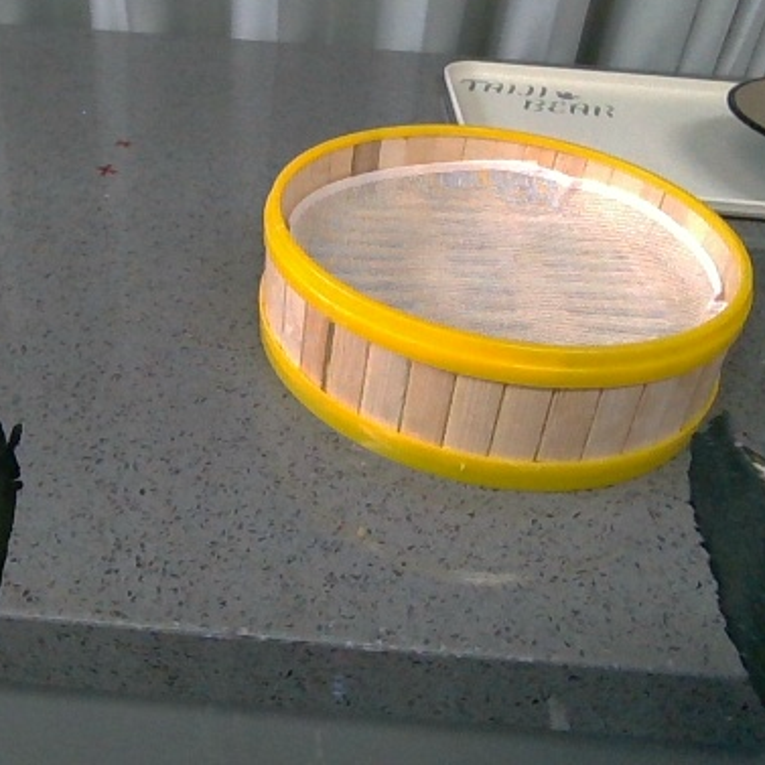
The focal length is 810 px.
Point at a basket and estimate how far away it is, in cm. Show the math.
Position in the image: (573, 408)
Endpoints: (266, 261), (724, 353)
Apparent size = √((724 - 266)² + (353 - 261)²) = 467 px
Actual size ≈ 18.4 cm
Distance from the camera = focal length × actual size / apparent size = 810 × 18.4 / 467 = 31.9 cm
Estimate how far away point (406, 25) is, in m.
0.81
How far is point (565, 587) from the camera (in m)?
0.28
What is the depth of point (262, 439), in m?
0.33
